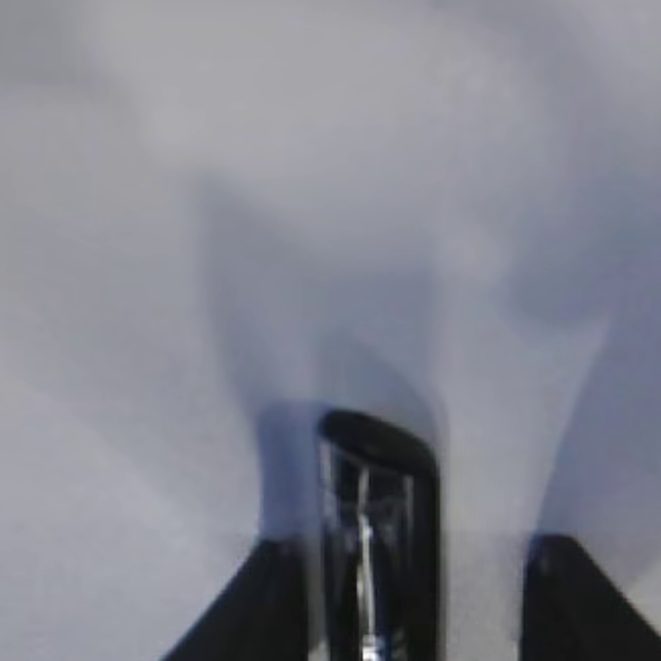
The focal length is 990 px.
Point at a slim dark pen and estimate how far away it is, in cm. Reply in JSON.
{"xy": [380, 483], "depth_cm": 10.6}
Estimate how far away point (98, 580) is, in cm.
12.1
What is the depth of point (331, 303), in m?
0.105
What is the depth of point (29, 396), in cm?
11.1
